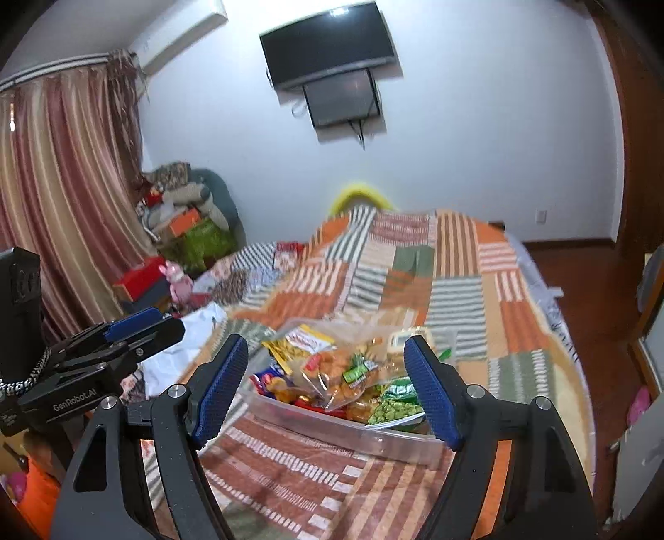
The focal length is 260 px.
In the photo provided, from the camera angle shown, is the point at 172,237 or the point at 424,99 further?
the point at 172,237

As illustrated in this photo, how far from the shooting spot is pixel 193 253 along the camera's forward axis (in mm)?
1502

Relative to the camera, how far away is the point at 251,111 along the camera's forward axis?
1376mm

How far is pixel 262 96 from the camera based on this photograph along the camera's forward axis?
1302 mm

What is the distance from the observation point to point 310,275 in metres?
0.665

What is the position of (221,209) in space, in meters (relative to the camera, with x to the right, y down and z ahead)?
(-0.719, -0.465, 1.649)

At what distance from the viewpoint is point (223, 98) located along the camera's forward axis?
1.344 m

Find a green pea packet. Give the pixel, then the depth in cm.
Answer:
(396, 405), 20.1 cm

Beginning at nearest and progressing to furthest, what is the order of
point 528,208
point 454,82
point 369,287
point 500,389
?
point 500,389, point 369,287, point 454,82, point 528,208

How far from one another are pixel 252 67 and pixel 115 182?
1257 mm

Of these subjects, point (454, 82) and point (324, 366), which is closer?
point (324, 366)

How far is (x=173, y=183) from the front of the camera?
1.613m

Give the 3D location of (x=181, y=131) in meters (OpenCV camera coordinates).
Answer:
(-1.112, -1.121, 1.530)

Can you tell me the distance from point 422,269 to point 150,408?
2.083 ft

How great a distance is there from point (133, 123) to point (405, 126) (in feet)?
6.948

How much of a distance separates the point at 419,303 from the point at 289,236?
1409mm

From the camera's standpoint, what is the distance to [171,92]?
1353mm

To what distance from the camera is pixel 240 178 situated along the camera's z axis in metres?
1.657
